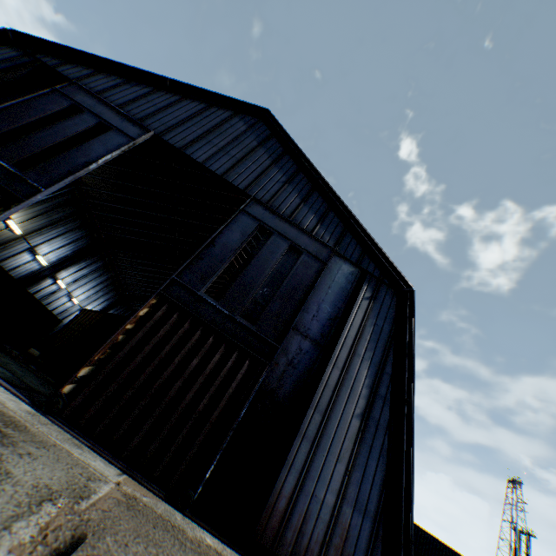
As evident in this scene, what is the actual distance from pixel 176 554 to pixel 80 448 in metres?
3.61

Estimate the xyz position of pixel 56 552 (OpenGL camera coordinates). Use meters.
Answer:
(-2.42, -3.00, -3.04)

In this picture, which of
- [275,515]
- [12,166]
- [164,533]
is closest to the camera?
[164,533]

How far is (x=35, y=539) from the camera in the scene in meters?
3.03

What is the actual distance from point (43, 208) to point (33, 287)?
9396mm

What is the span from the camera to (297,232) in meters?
12.7

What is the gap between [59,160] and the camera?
11.0 metres

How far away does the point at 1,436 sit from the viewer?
4.29m

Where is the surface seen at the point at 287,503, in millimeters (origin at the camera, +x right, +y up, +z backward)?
(258, -6370, -7855)

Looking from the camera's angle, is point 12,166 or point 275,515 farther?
point 12,166

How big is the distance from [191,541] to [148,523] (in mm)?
1176

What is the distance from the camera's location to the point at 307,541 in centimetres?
757

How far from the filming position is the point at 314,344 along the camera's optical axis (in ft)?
34.1

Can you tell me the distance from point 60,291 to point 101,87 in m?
23.3

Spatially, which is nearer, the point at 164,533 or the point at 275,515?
the point at 164,533

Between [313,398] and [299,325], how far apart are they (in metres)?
2.60

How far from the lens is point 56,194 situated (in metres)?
21.1

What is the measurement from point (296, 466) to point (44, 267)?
28.4m

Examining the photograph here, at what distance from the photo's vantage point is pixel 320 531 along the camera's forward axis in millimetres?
7758

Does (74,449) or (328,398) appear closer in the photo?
(74,449)

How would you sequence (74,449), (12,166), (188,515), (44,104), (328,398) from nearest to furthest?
(74,449) → (188,515) → (328,398) → (12,166) → (44,104)

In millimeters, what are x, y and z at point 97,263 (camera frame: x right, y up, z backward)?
(-19575, 1557, -30188)

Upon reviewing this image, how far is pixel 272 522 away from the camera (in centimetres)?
756
